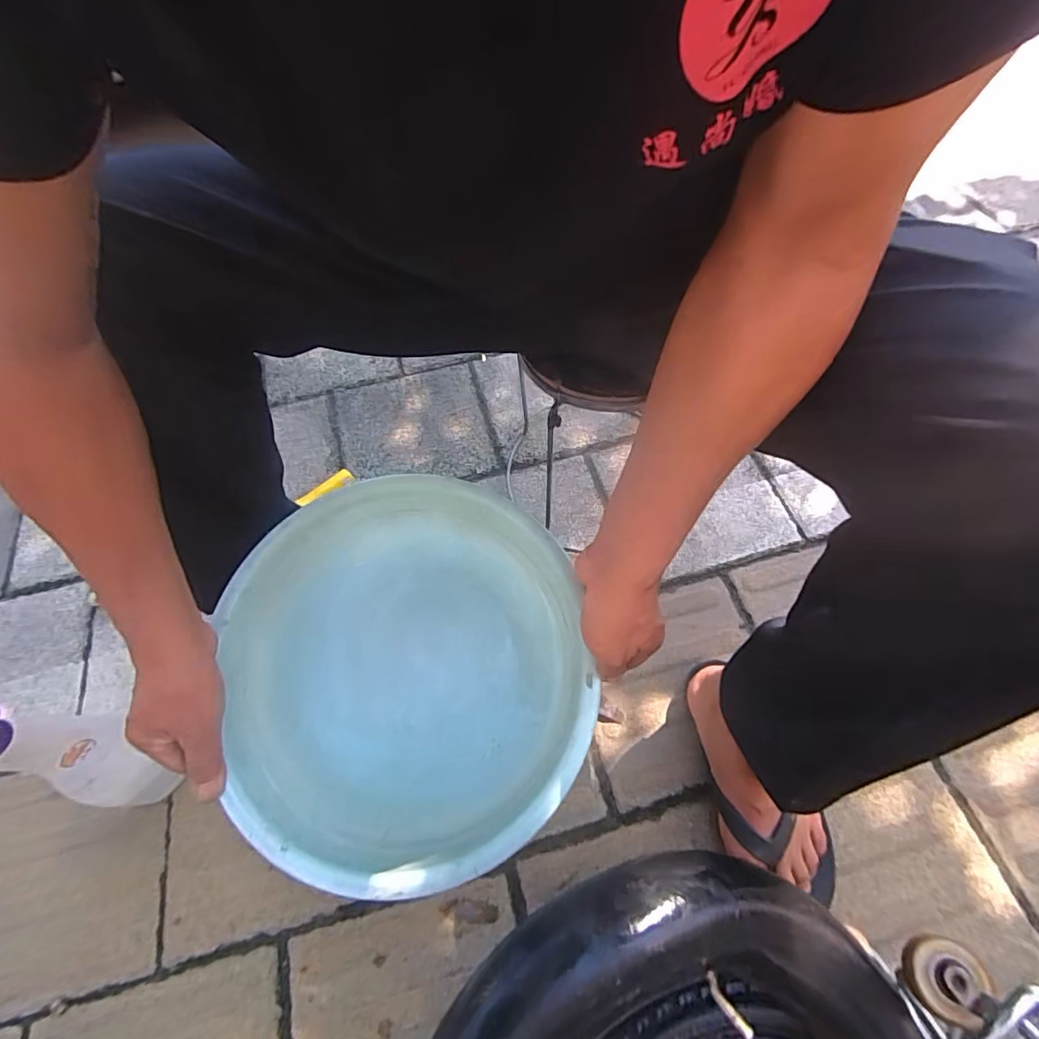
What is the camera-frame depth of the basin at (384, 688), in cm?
52.3
